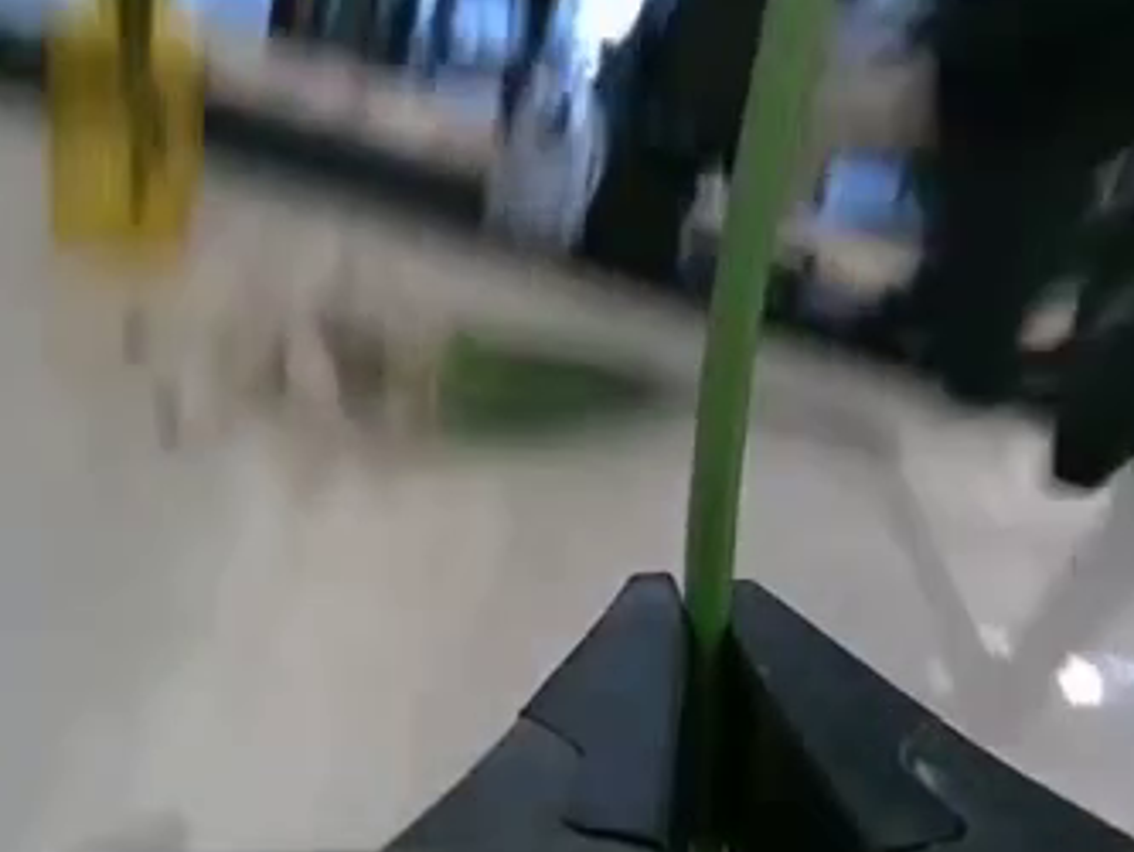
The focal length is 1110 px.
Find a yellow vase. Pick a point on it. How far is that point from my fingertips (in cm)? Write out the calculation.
Where the fingertips would meet: pixel (698, 635), depth ≈ 11.0 cm
Yellow vase: pixel (120, 189), depth ≈ 47.7 cm
Forward = object depth - fingertip depth = 47.7 - 11.0 = 36.7 cm
Right of the fingertips ≈ -21.7 cm
Down from the fingertips ≈ -12.9 cm
Total distance = √(forward² + right² + down²) = √(36.7² + (-21.7)² + (-12.9)²) = 44.5 cm
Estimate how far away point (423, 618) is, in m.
0.38
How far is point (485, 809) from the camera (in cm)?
6.3
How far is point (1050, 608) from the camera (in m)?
0.50
